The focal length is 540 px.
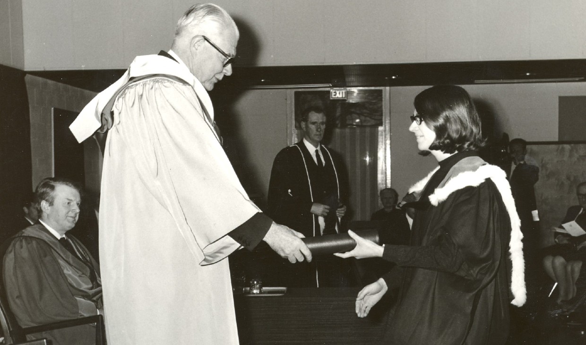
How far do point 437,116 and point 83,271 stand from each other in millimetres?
2204

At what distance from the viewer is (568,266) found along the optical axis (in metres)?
5.08

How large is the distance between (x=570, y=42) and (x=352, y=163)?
3198mm

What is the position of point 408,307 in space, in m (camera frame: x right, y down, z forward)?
(0.40, 0.47, 1.88)

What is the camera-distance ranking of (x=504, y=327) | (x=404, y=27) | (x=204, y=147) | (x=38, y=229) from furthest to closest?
(x=404, y=27) → (x=38, y=229) → (x=504, y=327) → (x=204, y=147)

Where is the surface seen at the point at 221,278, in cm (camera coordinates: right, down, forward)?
(-22, 32, 163)

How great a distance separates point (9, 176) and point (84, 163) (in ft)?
4.48

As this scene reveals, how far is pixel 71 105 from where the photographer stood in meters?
5.80

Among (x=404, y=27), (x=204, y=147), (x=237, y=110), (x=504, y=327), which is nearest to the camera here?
(x=204, y=147)

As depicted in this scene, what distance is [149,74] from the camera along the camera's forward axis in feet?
5.26

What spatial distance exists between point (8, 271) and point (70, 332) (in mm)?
438

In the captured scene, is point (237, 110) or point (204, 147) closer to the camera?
point (204, 147)

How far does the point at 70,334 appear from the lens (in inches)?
110

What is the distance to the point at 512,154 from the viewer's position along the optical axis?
6.54 m

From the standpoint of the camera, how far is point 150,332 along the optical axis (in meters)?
1.57

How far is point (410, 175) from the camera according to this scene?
7152mm

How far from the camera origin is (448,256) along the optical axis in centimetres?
179

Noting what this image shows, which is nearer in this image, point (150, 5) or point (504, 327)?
point (504, 327)

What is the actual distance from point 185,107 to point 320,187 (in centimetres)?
328

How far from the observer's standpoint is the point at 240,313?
3.15m

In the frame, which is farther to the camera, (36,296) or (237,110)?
(237,110)

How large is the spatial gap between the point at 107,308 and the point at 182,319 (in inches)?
9.4

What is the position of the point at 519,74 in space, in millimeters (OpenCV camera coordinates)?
(2558, -1101, 6062)
